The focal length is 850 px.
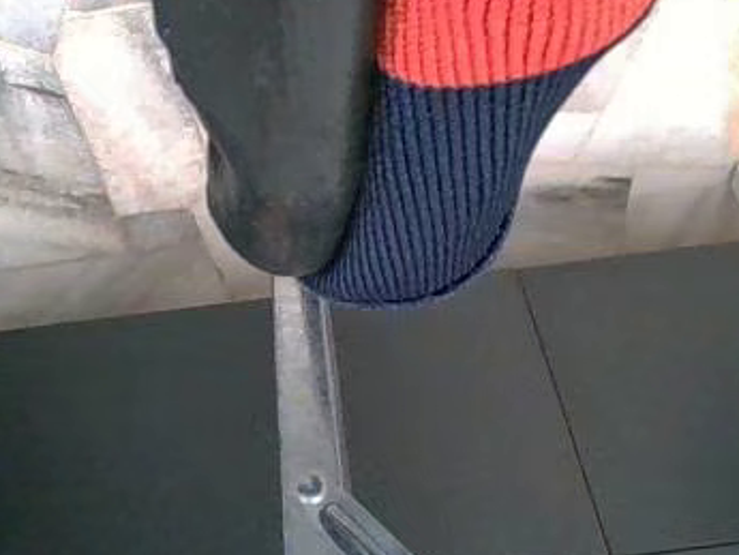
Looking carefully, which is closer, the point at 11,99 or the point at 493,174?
the point at 493,174

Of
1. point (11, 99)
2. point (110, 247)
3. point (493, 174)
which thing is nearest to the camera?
point (493, 174)

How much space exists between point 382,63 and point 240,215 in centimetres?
2.0

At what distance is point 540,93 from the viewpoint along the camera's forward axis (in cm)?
7.1

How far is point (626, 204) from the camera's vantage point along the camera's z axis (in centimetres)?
113.4

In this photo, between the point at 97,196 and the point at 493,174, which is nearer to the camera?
the point at 493,174

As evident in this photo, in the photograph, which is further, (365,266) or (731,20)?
(731,20)

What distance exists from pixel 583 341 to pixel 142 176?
1.710 feet

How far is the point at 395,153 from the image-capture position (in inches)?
2.94

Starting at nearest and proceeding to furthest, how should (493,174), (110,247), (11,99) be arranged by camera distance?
(493,174)
(11,99)
(110,247)

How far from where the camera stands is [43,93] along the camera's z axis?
34.47 inches

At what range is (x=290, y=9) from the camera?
7.5cm

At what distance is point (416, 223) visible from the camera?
0.254 feet

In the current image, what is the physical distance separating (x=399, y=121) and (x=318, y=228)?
0.043 feet

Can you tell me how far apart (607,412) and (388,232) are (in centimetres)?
71.3

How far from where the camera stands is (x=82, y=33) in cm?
83.3

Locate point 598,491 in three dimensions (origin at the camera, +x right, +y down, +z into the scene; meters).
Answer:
(0.185, 0.173, 0.702)

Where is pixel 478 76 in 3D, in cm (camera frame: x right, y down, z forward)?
(0.9, -1.7, 7.2)

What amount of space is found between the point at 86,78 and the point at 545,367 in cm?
54.0

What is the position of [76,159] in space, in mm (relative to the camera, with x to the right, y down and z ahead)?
(-329, -132, 945)

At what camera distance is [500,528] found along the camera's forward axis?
0.682 m

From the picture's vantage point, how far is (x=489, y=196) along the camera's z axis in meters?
0.075
